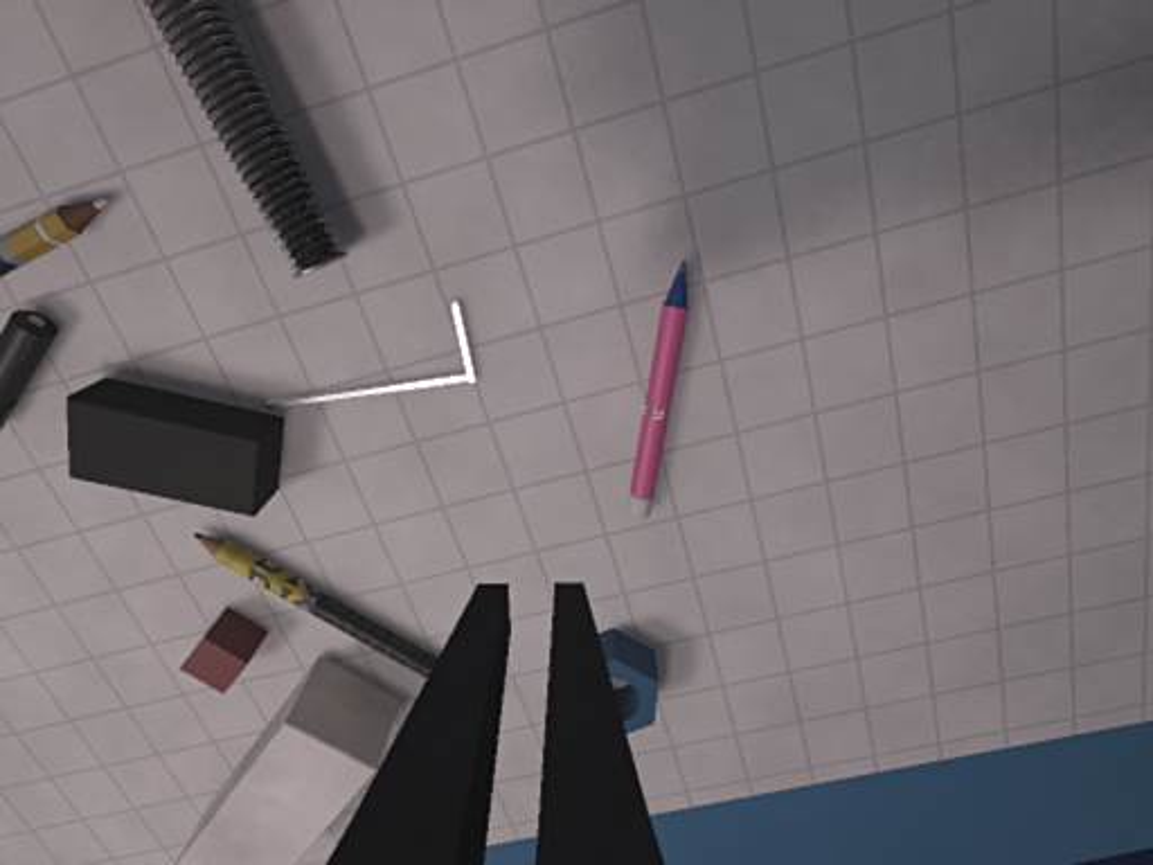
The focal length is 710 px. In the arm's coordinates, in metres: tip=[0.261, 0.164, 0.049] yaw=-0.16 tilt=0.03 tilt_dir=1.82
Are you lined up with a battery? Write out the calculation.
Battery: at (21, 354)
Where the gripper would land: (559, 382)
Offset right in the image ≈ -0.189 m
Offset up in the image ≈ 0.014 m
Image right, in the arm's axes = (cos(yaw), sin(yaw)) = (cos(-0.16), sin(-0.16)) = (0.987, -0.159)
Image up, in the arm's axes = (-sin(yaw), cos(yaw)) = (0.159, 0.987)
Move = offset right × image right + offset up × image up = -0.189 × (0.987, -0.159) + 0.014 × (0.159, 0.987) = (-0.184, 0.044) m
Target = tip + move = (0.261, 0.164) + (-0.184, 0.044) = (0.077, 0.208) m
Length of the move = √((-0.184)² + 0.044²) = 0.189 m
Lined up (within 0.02 m)? 0.189 ≥ 0.02, so no
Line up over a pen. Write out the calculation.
Pen: at (658, 397)
Where the gripper would land: (559, 382)
Offset right in the image ≈ 0.036 m
Offset up in the image ≈ -0.002 m
Image right, in the arm's axes = (cos(yaw), sin(yaw)) = (cos(-0.16), sin(-0.16)) = (0.987, -0.159)
Image up, in the arm's axes = (-sin(yaw), cos(yaw)) = (0.159, 0.987)
Move = offset right × image right + offset up × image up = 0.036 × (0.987, -0.159) + (-0.002) × (0.159, 0.987) = (0.035, -0.008) m
Target = tip + move = (0.261, 0.164) + (0.035, -0.008) = (0.296, 0.156) m
Length of the move = √(0.035² + (-0.008)²) = 0.036 m
Already lined up (within 0.02 m)? 0.036 ≥ 0.02, so no
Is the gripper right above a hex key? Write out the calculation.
Hex key: at (401, 384)
Where the gripper would land: (559, 382)
Offset right in the image ≈ -0.059 m
Offset up in the image ≈ 0.001 m
Image right, in the arm's axes = (cos(yaw), sin(yaw)) = (cos(-0.16), sin(-0.16)) = (0.987, -0.159)
Image up, in the arm's axes = (-sin(yaw), cos(yaw)) = (0.159, 0.987)
Move = offset right × image right + offset up × image up = -0.059 × (0.987, -0.159) + 0.001 × (0.159, 0.987) = (-0.058, 0.010) m
Target = tip + move = (0.261, 0.164) + (-0.058, 0.010) = (0.203, 0.174) m
Length of the move = √((-0.058)² + 0.010²) = 0.059 m
Lined up (within 0.02 m)? 0.059 ≥ 0.02, so no
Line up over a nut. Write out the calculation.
Nut: at (636, 670)
Where the gripper would land: (559, 382)
Offset right in the image ≈ 0.030 m
Offset up in the image ≈ -0.117 m
Image right, in the arm's axes = (cos(yaw), sin(yaw)) = (cos(-0.16), sin(-0.16)) = (0.987, -0.159)
Image up, in the arm's axes = (-sin(yaw), cos(yaw)) = (0.159, 0.987)
Move = offset right × image right + offset up × image up = 0.030 × (0.987, -0.159) + (-0.117) × (0.159, 0.987) = (0.011, -0.120) m
Target = tip + move = (0.261, 0.164) + (0.011, -0.120) = (0.272, 0.044) m
Length of the move = √(0.011² + (-0.120)²) = 0.121 m
Already lined up (within 0.02 m)? 0.121 ≥ 0.02, so no
